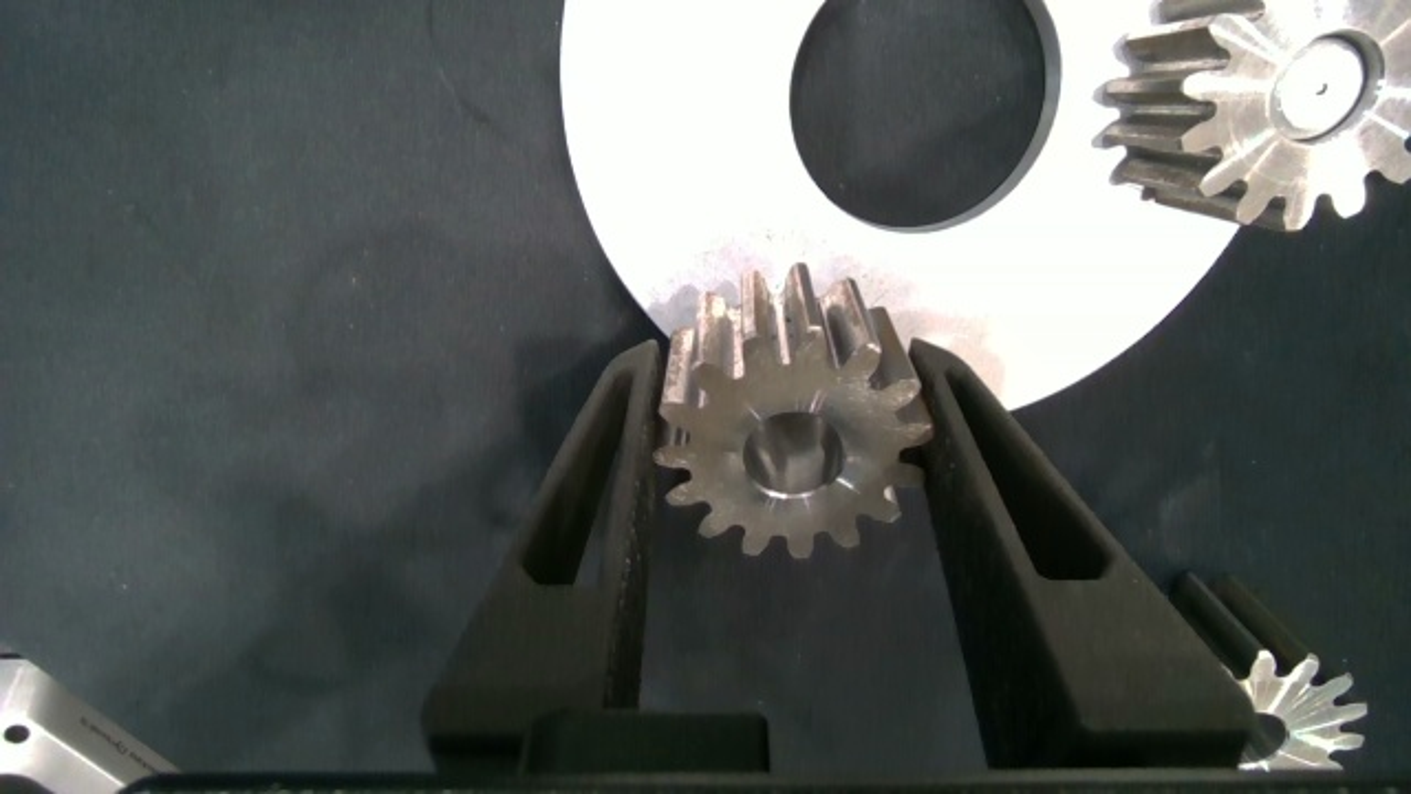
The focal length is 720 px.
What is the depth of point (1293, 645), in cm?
15.5
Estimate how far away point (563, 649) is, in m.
0.069
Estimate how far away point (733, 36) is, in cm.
13.4
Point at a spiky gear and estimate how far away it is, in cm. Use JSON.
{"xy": [1304, 706], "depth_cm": 15.6}
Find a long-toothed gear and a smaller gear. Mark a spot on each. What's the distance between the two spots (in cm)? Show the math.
Long-toothed gear: pixel (1268, 111), depth ≈ 10.9 cm
Smaller gear: pixel (785, 451), depth ≈ 11.2 cm
Gap in the image plane ≈ 9.1 cm
Depth gap = 11.2 − 10.9 = 0.3 cm
Distance = √(gap in the image plane² + depth gap²) = √(9.1² + 0.3²) = 9.1 cm
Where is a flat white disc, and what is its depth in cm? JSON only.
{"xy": [660, 179], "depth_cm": 14.4}
